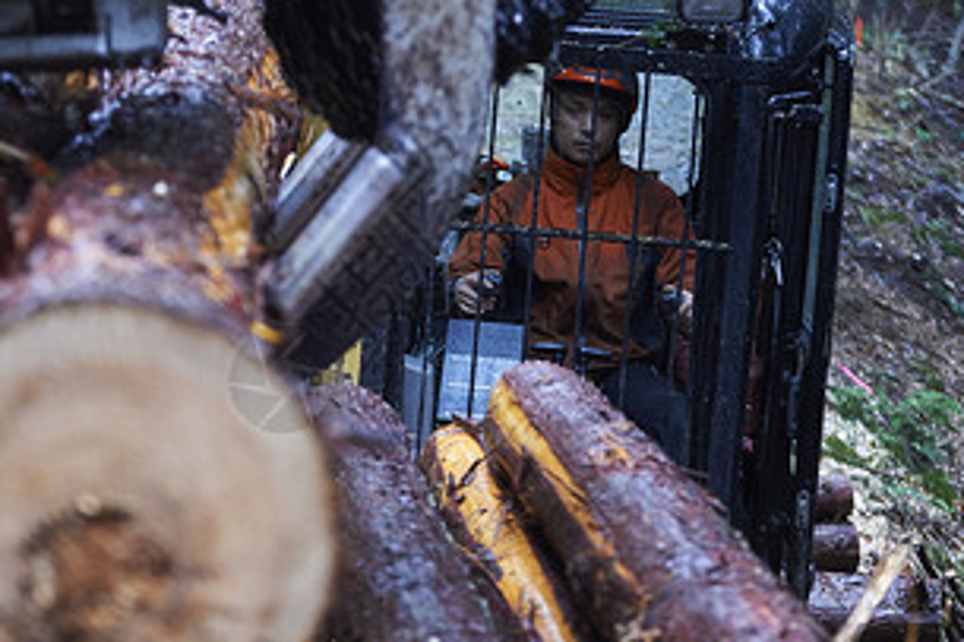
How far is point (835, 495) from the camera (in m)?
6.20
